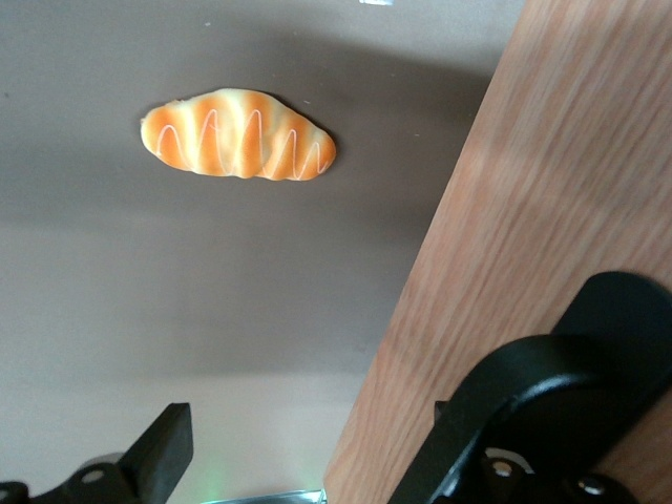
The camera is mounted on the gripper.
If something moved straight from the lens to each object at the same pace, which trip, to the panel near <524, 210> or the orange striped toy bread near <239, 147>, would be quicker?
the panel
A caption banner slides in from one edge of the photo. From which edge, bottom or top, must it come to cover the panel near <524, 210> before the handle near <630, 315>?
top
If you listed the objects in the order a Hebrew reader scans a line, which comes last, the orange striped toy bread near <239, 147> or the panel near <524, 210>?
the orange striped toy bread
Suppose the picture is spun 180°: on which side of the orange striped toy bread near <239, 147> does the panel near <524, 210> land, right or left?
left
A caption banner slides in from one edge of the photo. From which edge, top or bottom, must it come to cover the orange striped toy bread near <239, 147> before the handle near <630, 315>?
top
